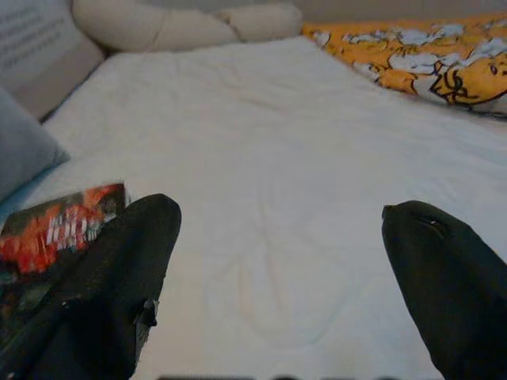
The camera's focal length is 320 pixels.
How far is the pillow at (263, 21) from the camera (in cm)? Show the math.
Physical span ≈ 26.7 cm
Edges: (231, 26), (302, 17)
Span in pixels = √((302 - 231)² + (26 - 17)²) = 72 px
Depth = focal length · physical span / span in pixels = 320 · 26.7 / 72 = 118.7 cm
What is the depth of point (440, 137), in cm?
53.5
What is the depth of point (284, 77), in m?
0.811
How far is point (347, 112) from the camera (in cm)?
63.1
